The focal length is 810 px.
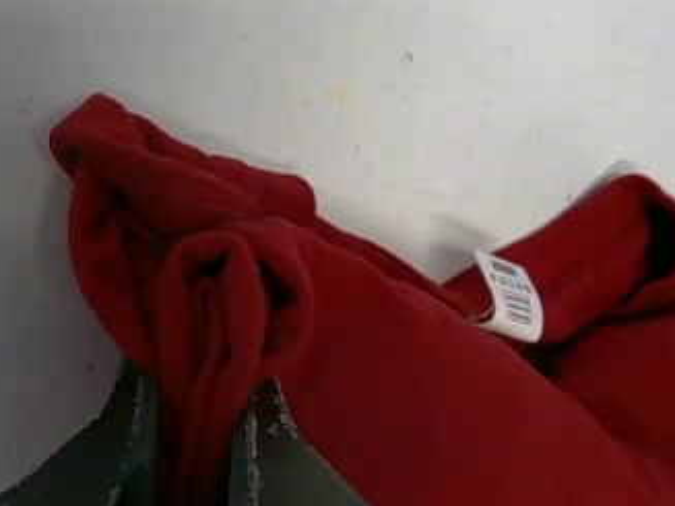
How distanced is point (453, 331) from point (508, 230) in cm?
6.5

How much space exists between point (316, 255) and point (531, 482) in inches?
3.01

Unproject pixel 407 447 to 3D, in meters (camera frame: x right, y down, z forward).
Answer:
(0.015, 0.041, 0.172)

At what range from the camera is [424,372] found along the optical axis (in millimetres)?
176

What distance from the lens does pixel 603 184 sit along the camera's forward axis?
268mm

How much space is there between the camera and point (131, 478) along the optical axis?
3.41 inches

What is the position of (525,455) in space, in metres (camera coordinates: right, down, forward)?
(0.042, 0.046, 0.189)

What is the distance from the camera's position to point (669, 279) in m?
0.27

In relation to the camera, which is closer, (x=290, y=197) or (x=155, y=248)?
(x=155, y=248)

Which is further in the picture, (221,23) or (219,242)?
(221,23)

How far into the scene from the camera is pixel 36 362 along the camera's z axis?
0.510ft

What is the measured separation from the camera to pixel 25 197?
0.15m

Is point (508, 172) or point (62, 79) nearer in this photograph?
point (62, 79)

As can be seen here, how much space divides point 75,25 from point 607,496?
6.56 inches

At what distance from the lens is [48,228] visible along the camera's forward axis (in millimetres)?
151

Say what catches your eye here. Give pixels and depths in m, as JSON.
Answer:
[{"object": "cloth", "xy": [457, 378], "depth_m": 0.181}]

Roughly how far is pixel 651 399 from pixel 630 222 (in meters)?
0.06

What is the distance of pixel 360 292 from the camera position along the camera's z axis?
17.1 centimetres
